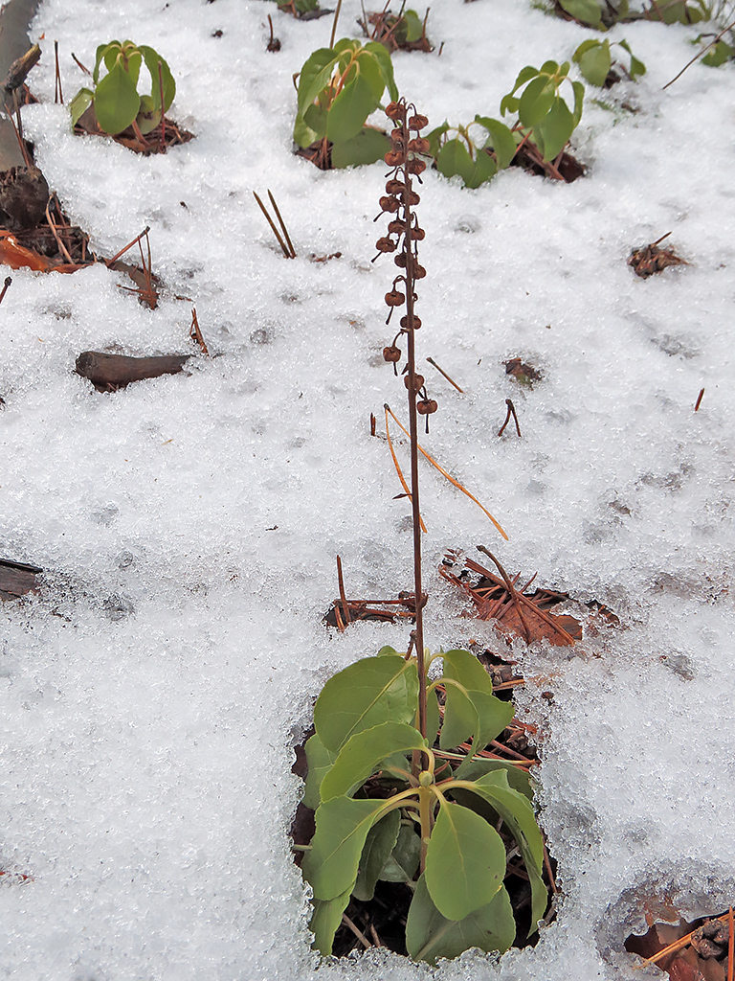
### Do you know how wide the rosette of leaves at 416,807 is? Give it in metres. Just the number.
0.101

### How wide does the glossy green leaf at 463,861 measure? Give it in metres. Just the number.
0.024

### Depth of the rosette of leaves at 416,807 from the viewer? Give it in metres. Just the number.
0.342

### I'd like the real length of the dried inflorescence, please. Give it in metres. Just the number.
0.094

